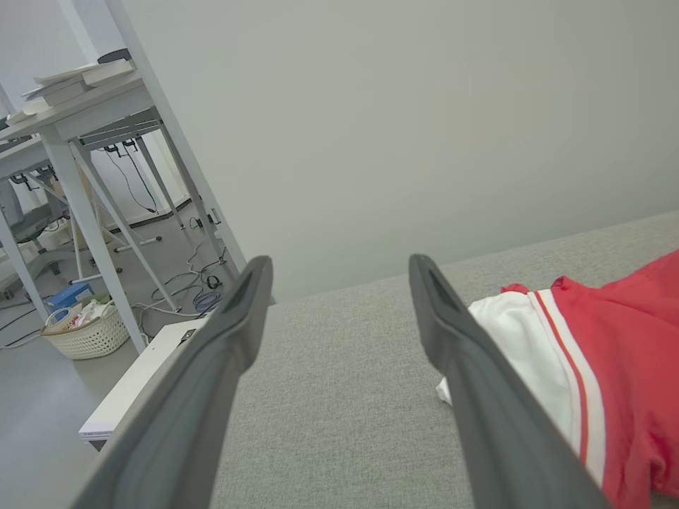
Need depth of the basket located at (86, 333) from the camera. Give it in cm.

roughly 119.2 cm

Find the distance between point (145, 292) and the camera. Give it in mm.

roughly 1648 mm

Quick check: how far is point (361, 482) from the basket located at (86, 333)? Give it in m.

roughly 1.340 m

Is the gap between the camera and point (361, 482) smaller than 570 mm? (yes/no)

yes

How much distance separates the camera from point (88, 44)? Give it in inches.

roughly 86.3 in

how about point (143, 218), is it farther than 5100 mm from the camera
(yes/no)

no

